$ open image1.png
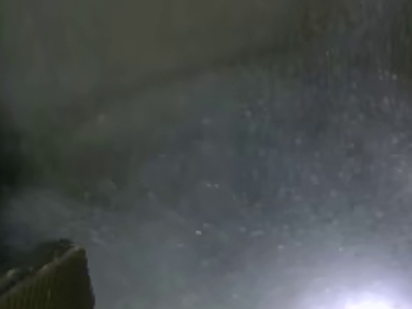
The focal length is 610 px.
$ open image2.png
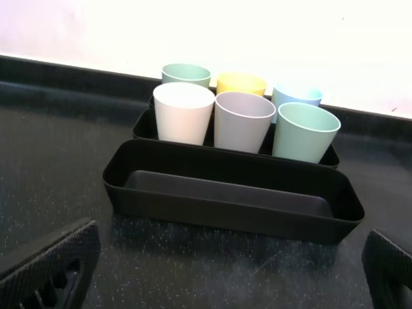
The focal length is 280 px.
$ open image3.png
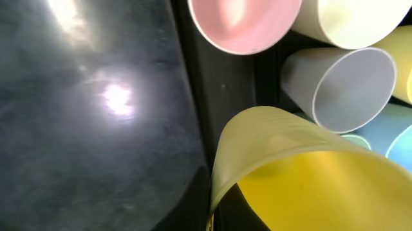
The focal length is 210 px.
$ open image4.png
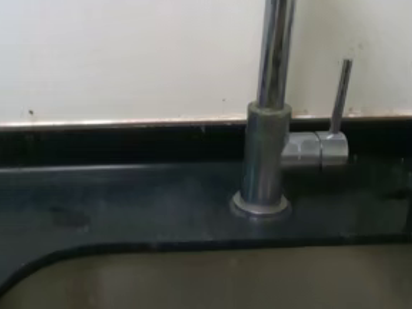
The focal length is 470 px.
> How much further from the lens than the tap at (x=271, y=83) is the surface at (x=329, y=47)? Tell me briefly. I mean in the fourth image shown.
That's about 4.2 inches.
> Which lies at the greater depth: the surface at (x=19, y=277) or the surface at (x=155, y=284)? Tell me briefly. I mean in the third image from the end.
The surface at (x=155, y=284) is more distant.
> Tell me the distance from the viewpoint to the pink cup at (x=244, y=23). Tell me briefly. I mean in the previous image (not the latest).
Looks like 8.2 inches.
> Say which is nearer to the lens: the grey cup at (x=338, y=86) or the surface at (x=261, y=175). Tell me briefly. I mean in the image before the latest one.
The surface at (x=261, y=175) is closer to the camera.
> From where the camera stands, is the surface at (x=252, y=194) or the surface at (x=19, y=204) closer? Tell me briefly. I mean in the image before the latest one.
The surface at (x=252, y=194) is in front.
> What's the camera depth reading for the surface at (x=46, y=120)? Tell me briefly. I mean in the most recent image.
I'd say 18.7 inches.
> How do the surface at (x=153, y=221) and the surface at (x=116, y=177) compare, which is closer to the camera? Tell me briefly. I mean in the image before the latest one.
Going with the surface at (x=116, y=177).
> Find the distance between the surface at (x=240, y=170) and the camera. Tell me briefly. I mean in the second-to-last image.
Approximately 2.8 inches.
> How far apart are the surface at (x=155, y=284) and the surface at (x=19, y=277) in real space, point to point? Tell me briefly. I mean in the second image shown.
Roughly 7.4 inches in a straight line.
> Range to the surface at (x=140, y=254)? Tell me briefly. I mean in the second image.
The depth is 10.2 inches.
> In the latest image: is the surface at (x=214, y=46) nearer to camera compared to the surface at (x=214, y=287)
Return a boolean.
false
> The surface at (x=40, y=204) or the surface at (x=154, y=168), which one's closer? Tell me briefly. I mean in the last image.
The surface at (x=40, y=204) is nearer the lens.
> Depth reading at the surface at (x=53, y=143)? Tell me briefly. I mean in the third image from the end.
I'd say 15.5 inches.
